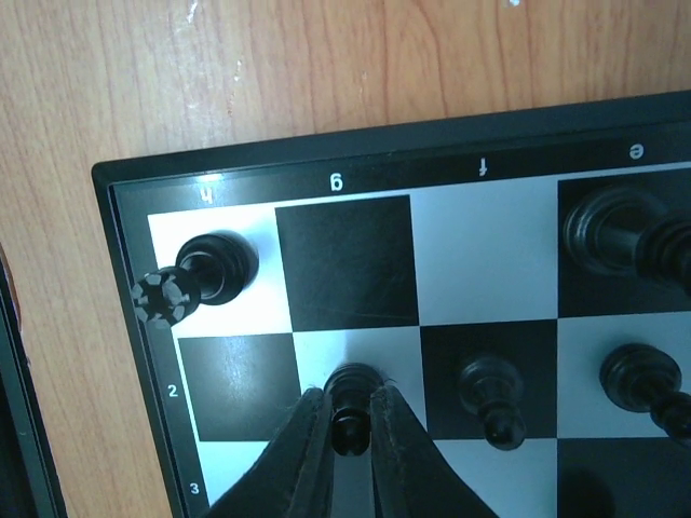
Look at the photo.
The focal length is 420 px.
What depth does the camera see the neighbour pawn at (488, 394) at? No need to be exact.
0.09 m
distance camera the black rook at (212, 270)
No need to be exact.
0.09 m
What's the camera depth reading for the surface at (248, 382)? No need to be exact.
0.11 m
